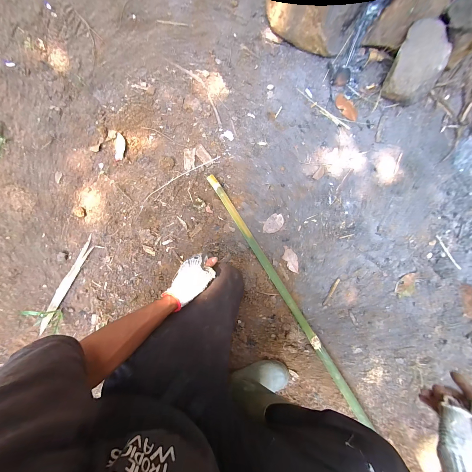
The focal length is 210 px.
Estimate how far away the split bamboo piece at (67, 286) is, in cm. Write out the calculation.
Endpoints: (102, 246), (39, 336)
Real size ≈ 32.0 cm
Apparent size = √((102 - 39)² + (336 - 246)²) = 110 px
Depth = focal length × real size / apparent size = 210 × 32.0 / 110 = 61.1 cm
